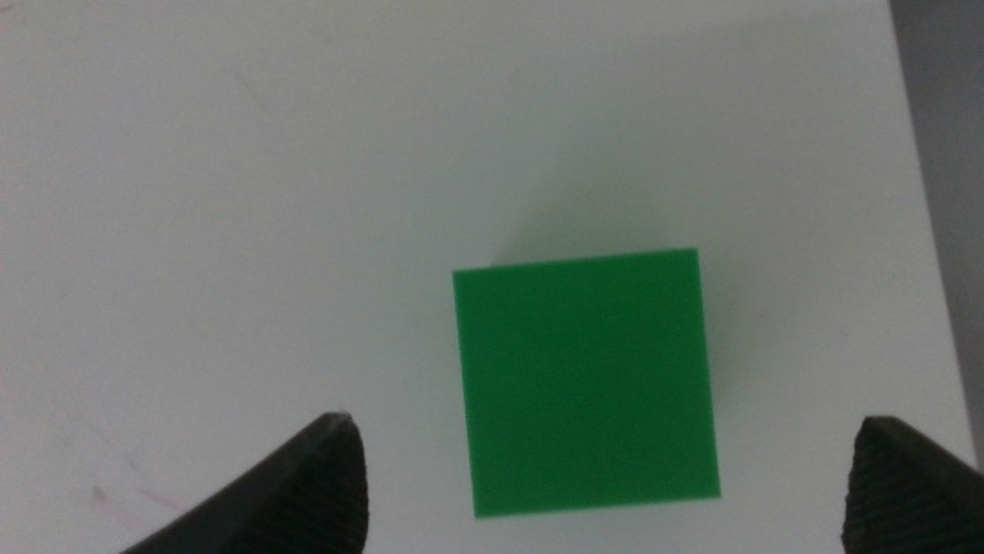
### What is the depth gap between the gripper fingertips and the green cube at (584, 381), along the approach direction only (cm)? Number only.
3.7

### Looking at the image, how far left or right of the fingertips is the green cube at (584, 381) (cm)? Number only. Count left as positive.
+0.2

